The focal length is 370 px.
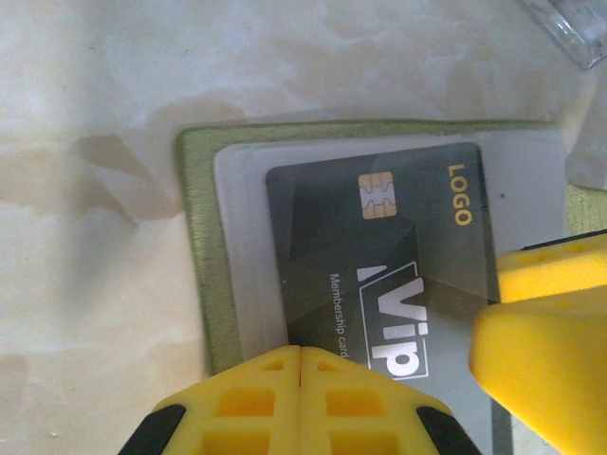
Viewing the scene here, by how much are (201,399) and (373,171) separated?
0.069 meters

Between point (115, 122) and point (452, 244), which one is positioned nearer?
point (115, 122)

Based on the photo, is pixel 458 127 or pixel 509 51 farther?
pixel 509 51

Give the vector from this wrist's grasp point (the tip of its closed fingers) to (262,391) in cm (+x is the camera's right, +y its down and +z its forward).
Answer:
(-0.8, -0.3, -2.2)

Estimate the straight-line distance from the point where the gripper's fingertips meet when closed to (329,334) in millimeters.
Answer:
11

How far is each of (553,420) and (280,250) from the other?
0.206ft

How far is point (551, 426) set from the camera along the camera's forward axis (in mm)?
61

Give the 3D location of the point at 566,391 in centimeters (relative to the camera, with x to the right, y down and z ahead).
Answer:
(4.4, 2.6, 6.0)

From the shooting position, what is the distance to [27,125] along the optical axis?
7.4 cm

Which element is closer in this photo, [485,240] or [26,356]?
[26,356]

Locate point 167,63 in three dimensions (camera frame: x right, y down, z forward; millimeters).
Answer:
(-30, -39, 87)

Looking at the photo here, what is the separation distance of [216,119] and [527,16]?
149mm

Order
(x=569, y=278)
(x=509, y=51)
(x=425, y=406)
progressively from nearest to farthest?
(x=425, y=406)
(x=569, y=278)
(x=509, y=51)

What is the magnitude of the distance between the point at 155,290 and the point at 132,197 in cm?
2.1

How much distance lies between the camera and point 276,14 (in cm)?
10.0

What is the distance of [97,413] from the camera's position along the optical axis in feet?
0.258

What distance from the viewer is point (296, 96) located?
0.338 ft

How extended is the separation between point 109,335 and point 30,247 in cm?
2.4

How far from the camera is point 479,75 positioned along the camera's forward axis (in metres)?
0.141

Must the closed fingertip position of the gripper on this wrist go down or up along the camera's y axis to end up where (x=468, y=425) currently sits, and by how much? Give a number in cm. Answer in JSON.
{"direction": "down", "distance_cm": 2.0}

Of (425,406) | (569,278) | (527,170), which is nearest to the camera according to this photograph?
(425,406)

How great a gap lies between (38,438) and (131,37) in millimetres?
87

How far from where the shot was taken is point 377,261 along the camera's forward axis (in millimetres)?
98

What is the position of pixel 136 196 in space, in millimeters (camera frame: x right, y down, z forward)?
(-36, -8, 83)

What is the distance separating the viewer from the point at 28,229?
0.073 meters

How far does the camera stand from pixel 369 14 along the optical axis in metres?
0.116

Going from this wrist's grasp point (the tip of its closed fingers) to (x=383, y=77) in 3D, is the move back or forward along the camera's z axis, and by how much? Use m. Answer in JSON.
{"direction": "forward", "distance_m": 0.024}
